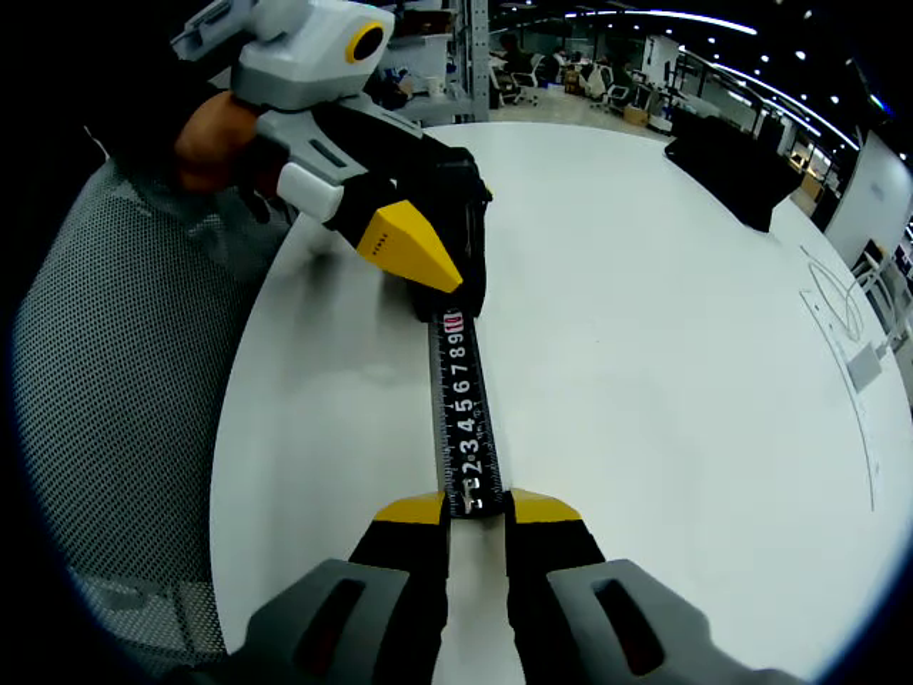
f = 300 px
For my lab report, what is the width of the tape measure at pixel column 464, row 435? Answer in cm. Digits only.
2.4
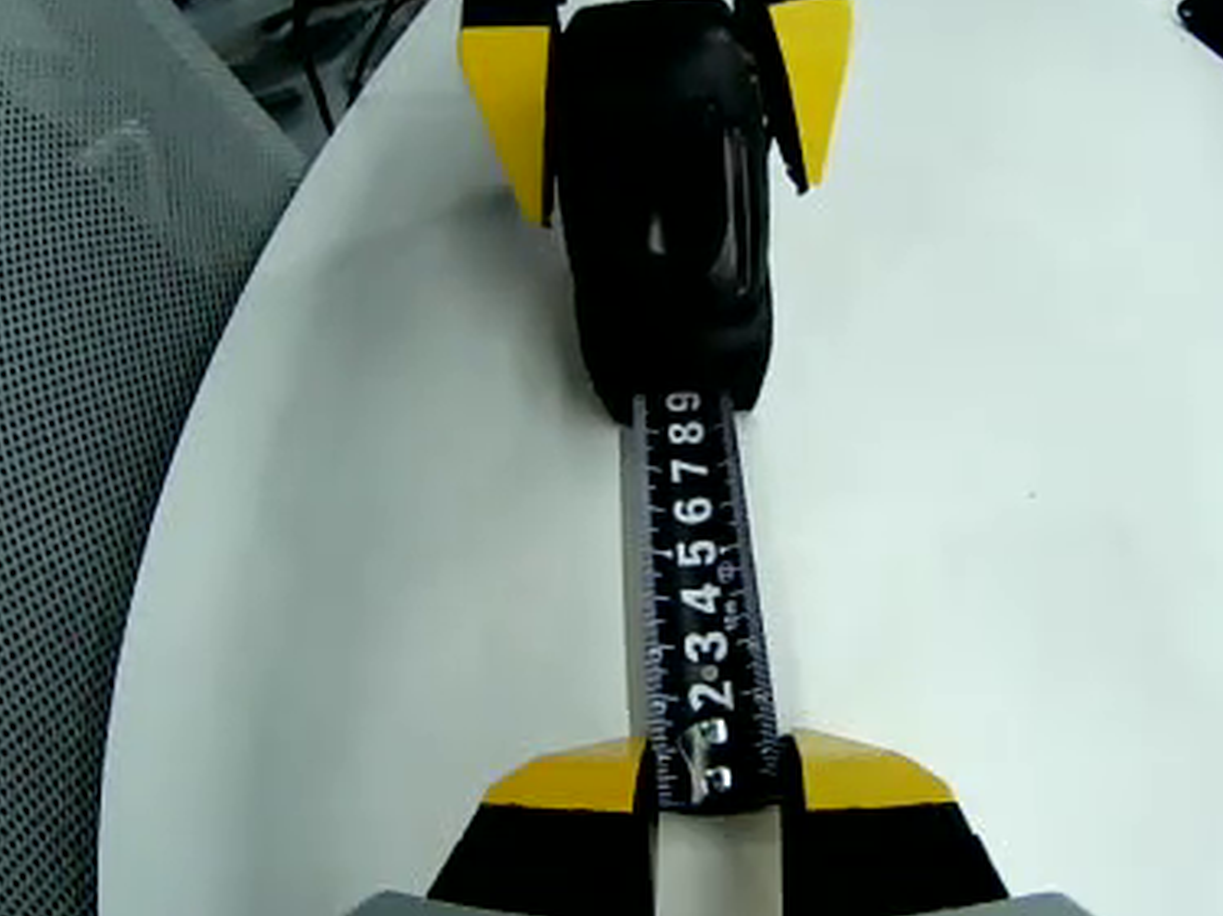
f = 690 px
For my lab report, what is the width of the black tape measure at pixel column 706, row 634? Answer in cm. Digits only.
2.3
